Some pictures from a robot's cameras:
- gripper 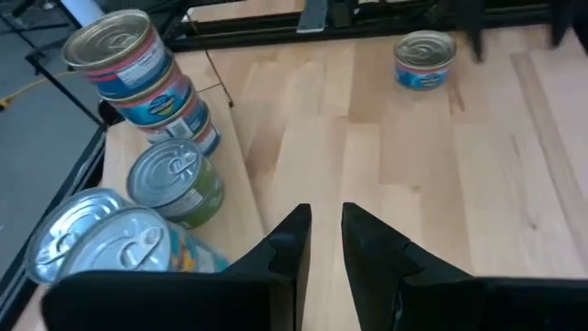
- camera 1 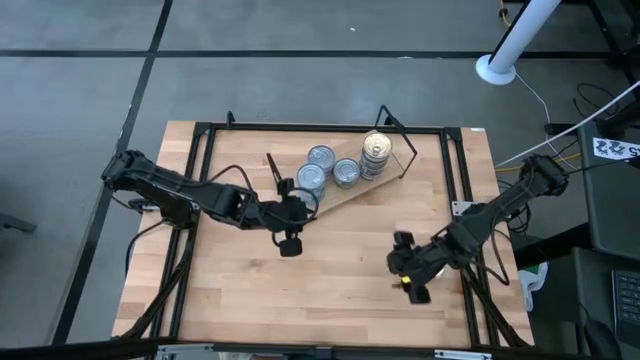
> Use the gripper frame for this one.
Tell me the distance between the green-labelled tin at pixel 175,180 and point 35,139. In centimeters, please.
236
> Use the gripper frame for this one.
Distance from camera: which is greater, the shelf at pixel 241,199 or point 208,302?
shelf at pixel 241,199
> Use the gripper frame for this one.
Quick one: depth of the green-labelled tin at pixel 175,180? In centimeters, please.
30
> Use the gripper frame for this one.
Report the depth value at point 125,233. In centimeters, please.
20
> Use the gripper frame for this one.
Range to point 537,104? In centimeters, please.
39
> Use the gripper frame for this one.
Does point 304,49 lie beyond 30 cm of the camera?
yes
